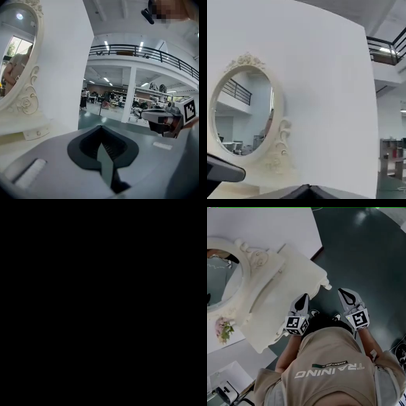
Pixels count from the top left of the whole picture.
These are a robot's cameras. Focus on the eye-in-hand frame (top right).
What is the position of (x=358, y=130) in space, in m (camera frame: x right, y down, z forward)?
(0.319, 0.177, 0.676)

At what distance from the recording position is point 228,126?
0.729 meters

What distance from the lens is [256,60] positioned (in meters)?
0.742

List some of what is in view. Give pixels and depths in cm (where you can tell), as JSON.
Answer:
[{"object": "white wall", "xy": [326, 87], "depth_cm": 74.9}, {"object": "mirror", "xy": [245, 114]}]

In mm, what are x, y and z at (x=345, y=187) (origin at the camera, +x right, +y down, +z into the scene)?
(236, 509, 562)

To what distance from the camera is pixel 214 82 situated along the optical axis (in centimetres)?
71.6

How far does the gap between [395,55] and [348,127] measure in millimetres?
3185

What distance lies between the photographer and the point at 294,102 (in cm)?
70.6

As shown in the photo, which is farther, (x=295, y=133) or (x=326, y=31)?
(x=326, y=31)

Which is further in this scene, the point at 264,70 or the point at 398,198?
the point at 398,198

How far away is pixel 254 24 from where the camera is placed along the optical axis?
2.912ft

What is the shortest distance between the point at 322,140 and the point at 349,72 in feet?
1.571

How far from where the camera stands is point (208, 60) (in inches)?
31.02

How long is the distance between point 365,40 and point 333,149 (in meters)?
0.882

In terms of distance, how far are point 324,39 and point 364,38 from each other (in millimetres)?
339

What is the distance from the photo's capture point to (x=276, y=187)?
43.1 cm

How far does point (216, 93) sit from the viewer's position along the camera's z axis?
0.726 metres
